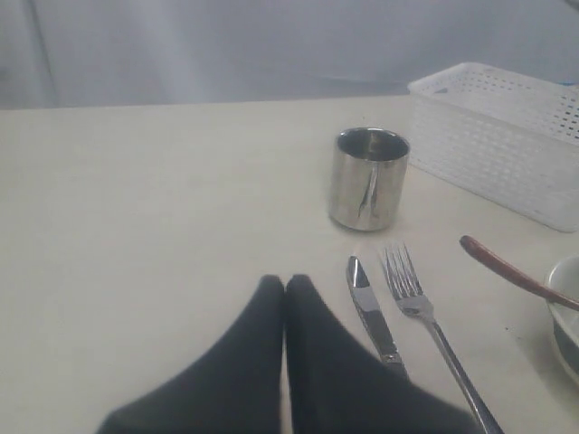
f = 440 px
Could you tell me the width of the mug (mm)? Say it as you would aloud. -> Sixty-five millimetres.
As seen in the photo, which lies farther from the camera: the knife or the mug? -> The mug.
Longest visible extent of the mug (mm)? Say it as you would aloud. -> One hundred five millimetres.
